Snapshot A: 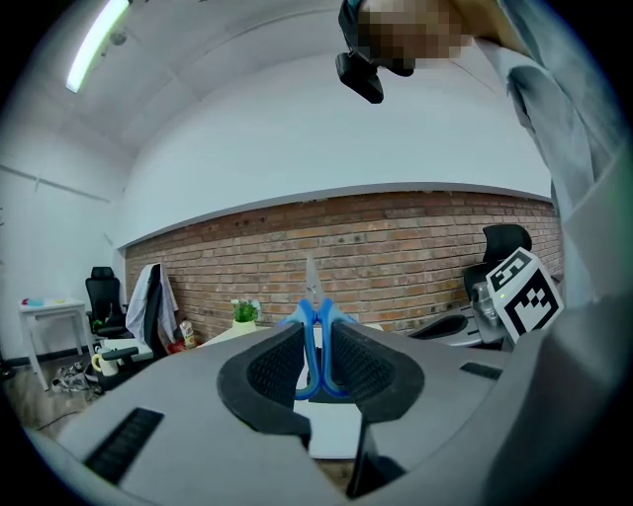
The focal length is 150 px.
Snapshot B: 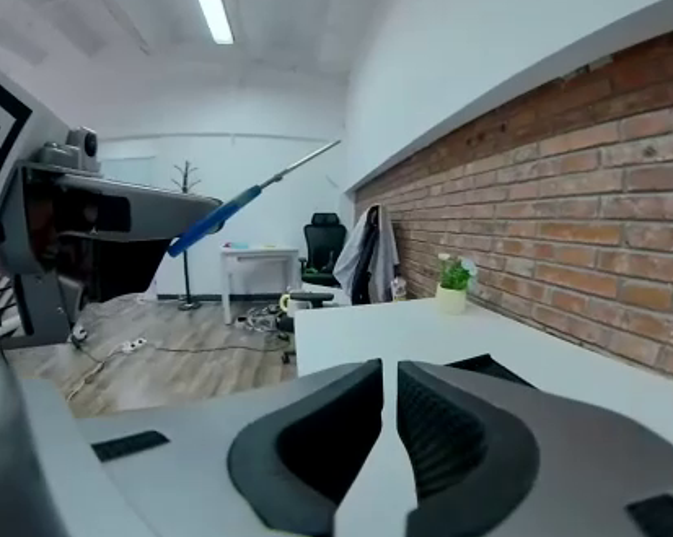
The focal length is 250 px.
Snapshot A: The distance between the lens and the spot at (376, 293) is 74 cm.
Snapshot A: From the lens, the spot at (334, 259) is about 79 cm away.
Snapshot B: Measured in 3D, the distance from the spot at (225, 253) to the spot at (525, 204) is 276 cm.
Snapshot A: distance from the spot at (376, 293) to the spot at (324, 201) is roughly 58 cm
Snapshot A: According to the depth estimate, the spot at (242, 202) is 76 cm from the camera.
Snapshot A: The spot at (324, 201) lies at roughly 83 cm from the camera.
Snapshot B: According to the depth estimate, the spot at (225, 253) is 268 cm from the camera.
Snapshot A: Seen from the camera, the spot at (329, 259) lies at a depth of 80 cm.
